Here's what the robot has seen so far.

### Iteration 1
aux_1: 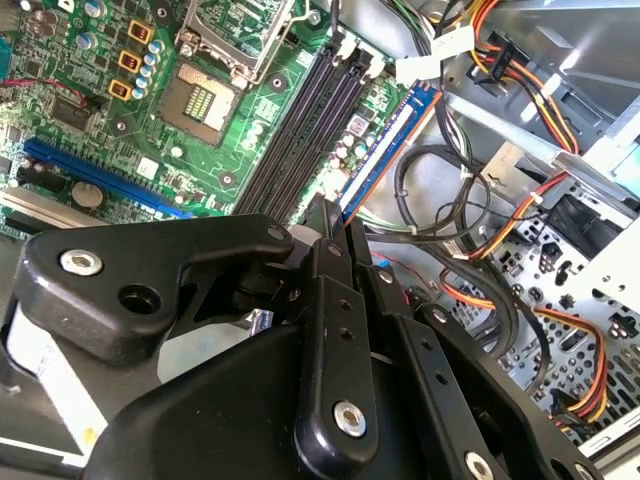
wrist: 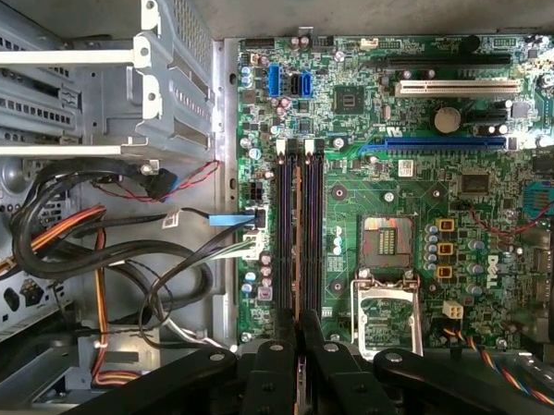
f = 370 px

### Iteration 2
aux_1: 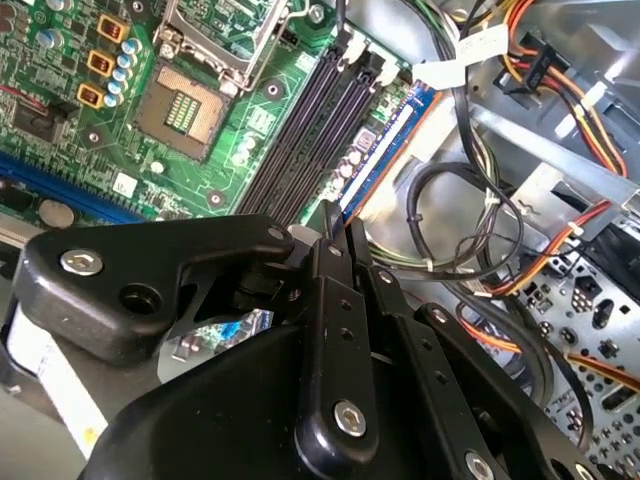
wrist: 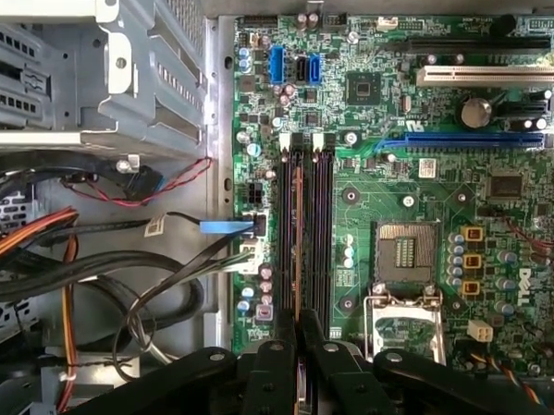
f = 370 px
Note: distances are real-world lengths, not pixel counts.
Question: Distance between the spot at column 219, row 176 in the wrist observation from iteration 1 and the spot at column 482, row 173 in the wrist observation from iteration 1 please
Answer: around 209 mm

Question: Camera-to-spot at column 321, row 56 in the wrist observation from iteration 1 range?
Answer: around 282 mm

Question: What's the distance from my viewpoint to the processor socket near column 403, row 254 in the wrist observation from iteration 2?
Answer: around 254 mm

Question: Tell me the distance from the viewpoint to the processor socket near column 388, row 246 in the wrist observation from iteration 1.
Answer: around 292 mm

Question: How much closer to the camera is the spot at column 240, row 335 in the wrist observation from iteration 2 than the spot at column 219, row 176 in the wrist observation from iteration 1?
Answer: 44 mm

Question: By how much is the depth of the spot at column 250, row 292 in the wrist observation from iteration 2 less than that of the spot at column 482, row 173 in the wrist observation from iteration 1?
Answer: 39 mm

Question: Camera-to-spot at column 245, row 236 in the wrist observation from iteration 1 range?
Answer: around 272 mm

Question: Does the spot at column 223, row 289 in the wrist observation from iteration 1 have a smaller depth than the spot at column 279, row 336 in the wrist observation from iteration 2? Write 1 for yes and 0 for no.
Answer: 0

